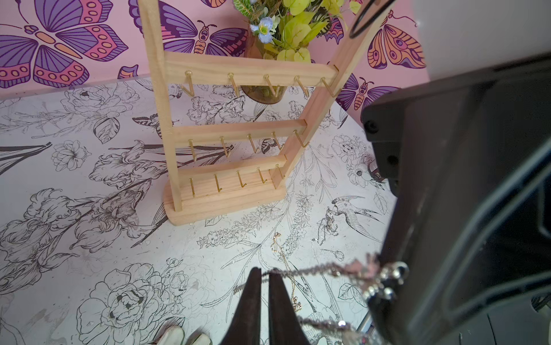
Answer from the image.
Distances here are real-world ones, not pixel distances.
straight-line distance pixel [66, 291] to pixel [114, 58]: 465 millimetres.
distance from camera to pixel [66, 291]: 269 millimetres.
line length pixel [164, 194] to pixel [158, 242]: 79 millimetres.
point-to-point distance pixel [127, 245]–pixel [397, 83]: 776 millimetres.
